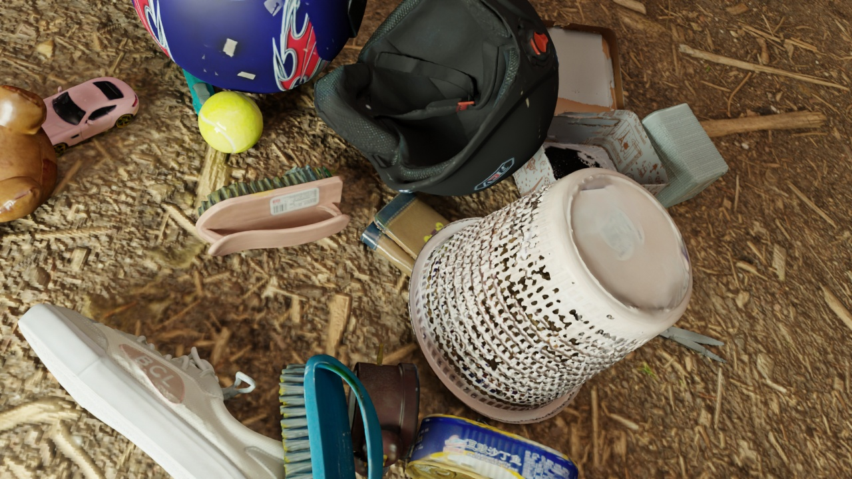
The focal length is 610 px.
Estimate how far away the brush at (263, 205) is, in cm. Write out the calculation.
Opposite edges: (195, 228), (342, 192)
Actual span parallel to the image plane ≈ 14.9 cm
Apparent span = √((342 - 195)² + (228 - 192)²) = 151 px
Depth = focal length · actual span / apparent span = 610 · 14.9 / 151 = 60.2 cm
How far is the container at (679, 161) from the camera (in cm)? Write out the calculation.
Opposite edges: (648, 114), (699, 192)
Actual span parallel to the image plane ≈ 12.8 cm
Apparent span = √((699 - 648)² + (192 - 114)²) = 93 px
Depth = focal length · actual span / apparent span = 610 · 12.8 / 93 = 84.0 cm
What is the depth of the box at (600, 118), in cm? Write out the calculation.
Opposite edges: (547, 20), (546, 185)
Actual span parallel to the image plane ≈ 21.6 cm
Apparent span = √((547 - 546)² + (185 - 20)²) = 165 px
Depth = focal length · actual span / apparent span = 610 · 21.6 / 165 = 79.9 cm
